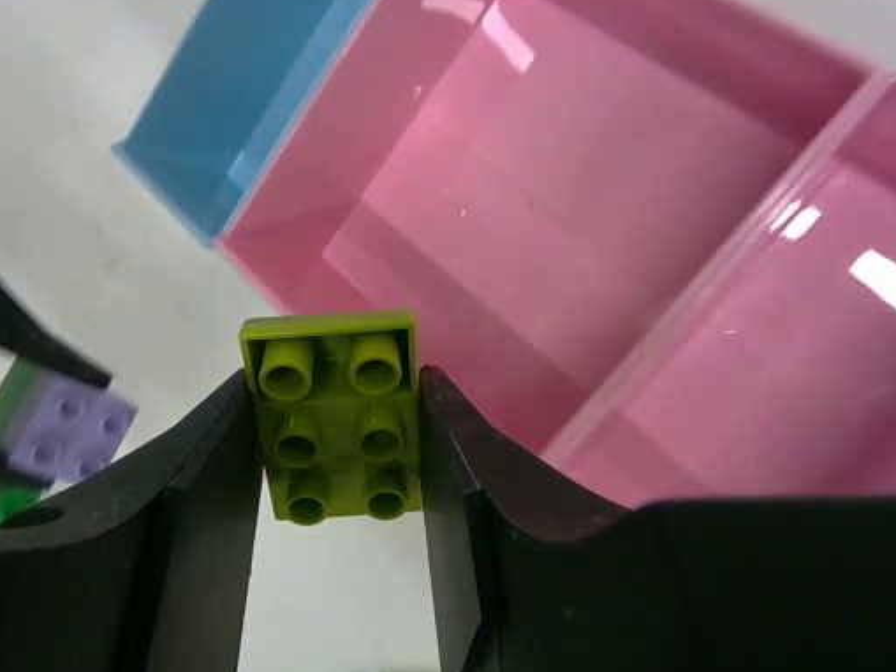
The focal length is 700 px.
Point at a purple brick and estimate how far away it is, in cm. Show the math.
Pixel: (66, 435)
Edge pixels: (43, 475), (87, 387)
Size in pixels = √((87 - 43)² + (475 - 387)²) = 98 px
True size ≈ 3.1 cm
Distance from the camera = focal length · true size / size in pixels = 700 · 3.1 / 98 = 22.1 cm
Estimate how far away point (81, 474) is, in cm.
22.9
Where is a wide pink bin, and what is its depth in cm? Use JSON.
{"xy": [550, 120], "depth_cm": 28.4}
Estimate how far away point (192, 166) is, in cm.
33.7
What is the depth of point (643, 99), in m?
0.267
